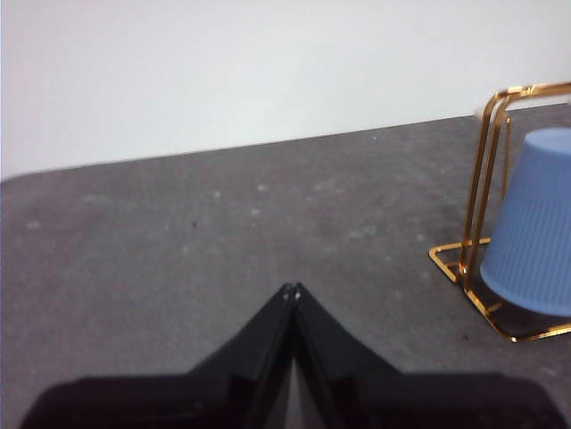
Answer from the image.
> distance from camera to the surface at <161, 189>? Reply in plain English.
About 0.593 m from the camera.
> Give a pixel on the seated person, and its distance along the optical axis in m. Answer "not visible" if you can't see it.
not visible
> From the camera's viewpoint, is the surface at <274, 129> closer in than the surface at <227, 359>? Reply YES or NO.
NO.
